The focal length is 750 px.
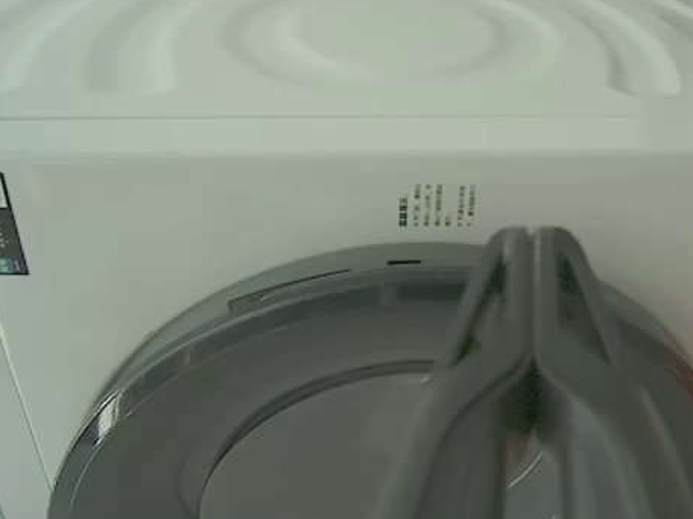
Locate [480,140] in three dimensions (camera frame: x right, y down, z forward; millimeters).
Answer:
(80, -72, 442)

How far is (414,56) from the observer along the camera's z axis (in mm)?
571

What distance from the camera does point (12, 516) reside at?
56.5cm

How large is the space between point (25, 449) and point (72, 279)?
0.135m

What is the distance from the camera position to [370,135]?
1.472ft

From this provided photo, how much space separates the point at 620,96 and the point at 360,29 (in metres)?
0.233

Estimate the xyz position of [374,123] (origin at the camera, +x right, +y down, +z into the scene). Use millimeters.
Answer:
(18, -83, 463)

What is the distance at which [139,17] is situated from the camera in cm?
66.1

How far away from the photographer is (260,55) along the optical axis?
0.576 metres

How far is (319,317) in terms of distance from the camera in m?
0.438

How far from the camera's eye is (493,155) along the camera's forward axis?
0.430 m

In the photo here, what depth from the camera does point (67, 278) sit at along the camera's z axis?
18.62 inches

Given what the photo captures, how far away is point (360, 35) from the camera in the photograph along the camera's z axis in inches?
24.04

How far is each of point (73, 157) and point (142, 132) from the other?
4.0 cm

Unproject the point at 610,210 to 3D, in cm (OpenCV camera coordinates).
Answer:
(15.8, -3.0, 43.5)

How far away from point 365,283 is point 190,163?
11.6 centimetres

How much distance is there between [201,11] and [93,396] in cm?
33.9

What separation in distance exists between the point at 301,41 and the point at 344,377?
0.268 metres
